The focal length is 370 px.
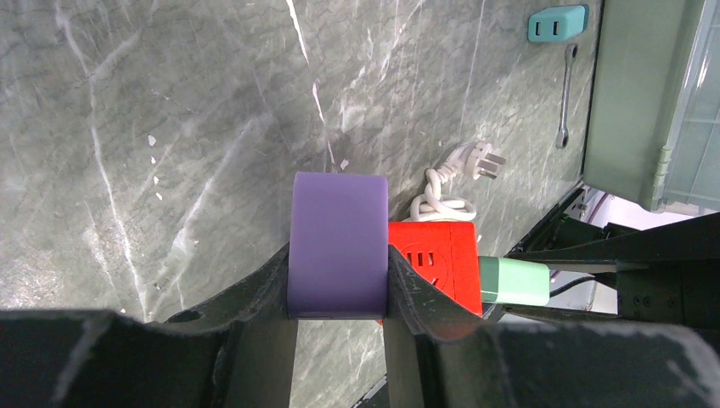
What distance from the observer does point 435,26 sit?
0.289 metres

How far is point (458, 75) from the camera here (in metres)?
0.326

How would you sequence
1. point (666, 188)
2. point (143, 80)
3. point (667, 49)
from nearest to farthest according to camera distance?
point (143, 80) → point (667, 49) → point (666, 188)

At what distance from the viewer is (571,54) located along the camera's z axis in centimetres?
45.0

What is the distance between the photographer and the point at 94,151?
0.557 ft

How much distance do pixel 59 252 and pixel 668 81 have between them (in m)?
0.611

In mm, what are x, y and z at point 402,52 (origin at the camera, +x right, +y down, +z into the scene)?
(33, -116, 275)

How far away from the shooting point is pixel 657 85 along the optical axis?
17.93 inches

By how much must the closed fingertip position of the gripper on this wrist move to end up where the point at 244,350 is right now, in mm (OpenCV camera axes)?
(-16, 10, -80)

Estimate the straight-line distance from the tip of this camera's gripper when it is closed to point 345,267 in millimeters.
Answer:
31

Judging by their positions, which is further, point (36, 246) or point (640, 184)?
point (640, 184)

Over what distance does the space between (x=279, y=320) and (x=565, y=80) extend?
1.646ft

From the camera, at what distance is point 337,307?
116mm

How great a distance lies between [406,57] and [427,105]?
48 mm

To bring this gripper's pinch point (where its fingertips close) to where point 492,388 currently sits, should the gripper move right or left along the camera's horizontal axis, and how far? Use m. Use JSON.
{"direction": "right", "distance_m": 0.020}

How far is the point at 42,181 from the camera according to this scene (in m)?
0.161

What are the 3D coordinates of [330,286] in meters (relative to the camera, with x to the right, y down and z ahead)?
(-0.009, 0.025, 0.116)

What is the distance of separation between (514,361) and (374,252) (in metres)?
0.088

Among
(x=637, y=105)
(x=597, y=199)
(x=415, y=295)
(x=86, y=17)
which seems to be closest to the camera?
(x=415, y=295)

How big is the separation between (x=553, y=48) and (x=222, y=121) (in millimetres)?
397

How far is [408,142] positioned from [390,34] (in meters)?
0.087

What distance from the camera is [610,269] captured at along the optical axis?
0.716 feet

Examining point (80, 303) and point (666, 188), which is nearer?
point (80, 303)

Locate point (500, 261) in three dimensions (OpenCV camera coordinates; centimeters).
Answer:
(8.6, 3.3, 22.2)

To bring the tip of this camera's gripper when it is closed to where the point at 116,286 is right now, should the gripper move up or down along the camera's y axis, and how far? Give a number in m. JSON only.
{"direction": "down", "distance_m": 0.026}

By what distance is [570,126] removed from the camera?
524 millimetres

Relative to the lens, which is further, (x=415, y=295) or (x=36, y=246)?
(x=36, y=246)
